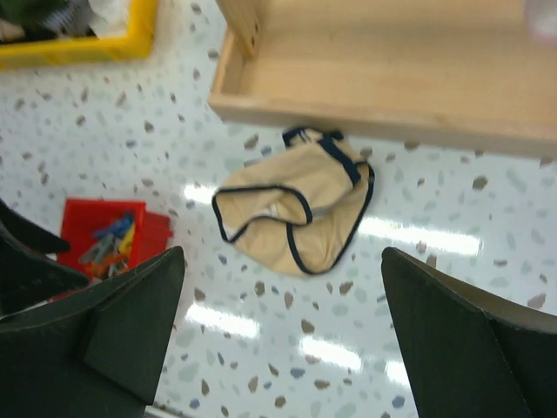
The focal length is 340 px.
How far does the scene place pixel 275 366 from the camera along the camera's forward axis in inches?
16.93

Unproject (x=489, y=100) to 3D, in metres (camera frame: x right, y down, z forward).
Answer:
(0.248, -0.138, 0.412)

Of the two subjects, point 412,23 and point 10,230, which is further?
point 412,23

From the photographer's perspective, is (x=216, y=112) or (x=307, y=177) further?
(x=216, y=112)

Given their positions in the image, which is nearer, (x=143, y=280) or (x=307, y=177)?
(x=143, y=280)

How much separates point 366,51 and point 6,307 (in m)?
0.496

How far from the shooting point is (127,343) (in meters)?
0.097

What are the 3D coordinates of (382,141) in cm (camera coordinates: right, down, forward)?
(12.5, -9.4, 44.0)

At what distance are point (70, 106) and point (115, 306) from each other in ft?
1.991

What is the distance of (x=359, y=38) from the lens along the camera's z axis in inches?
18.18

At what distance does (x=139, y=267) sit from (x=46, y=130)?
0.598 metres

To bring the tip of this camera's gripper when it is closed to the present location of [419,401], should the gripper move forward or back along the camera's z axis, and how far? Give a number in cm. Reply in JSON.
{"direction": "back", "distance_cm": 4.0}

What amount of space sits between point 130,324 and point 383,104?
0.421 m

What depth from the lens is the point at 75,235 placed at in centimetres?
45.1

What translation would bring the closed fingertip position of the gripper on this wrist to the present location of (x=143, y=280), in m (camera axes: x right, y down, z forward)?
(-0.044, 0.003, -0.042)

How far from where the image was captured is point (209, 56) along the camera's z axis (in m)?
0.519

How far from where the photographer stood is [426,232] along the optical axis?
413 mm

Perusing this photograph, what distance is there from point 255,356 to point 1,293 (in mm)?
278

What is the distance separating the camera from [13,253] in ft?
0.974

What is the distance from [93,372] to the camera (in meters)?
0.080

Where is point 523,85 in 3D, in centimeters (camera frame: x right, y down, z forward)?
(28.6, -15.4, 40.6)

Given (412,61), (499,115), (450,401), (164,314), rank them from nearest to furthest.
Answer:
(450,401) → (164,314) → (499,115) → (412,61)

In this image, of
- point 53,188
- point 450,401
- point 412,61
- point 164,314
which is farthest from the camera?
point 53,188

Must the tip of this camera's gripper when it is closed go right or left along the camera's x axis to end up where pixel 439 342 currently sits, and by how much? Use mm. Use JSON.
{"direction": "right", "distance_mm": 44}

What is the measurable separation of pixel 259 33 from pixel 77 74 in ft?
1.073

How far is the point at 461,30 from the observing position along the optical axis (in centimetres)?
43.2

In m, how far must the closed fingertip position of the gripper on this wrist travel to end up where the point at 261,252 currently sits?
0.287
